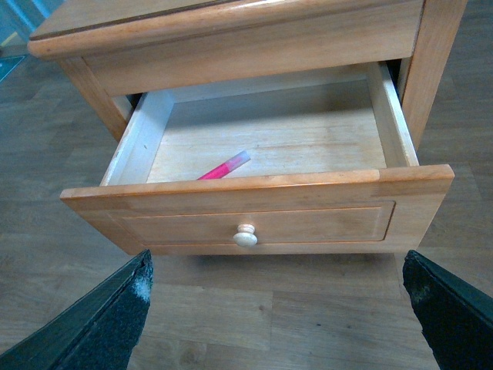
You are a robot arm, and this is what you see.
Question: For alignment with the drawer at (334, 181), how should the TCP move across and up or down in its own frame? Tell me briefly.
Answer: Shift 65 mm right and 54 mm down.

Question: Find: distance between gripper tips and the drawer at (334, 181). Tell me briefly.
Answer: Something like 173 mm.

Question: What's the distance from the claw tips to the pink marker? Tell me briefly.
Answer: Around 339 mm to the pink marker.

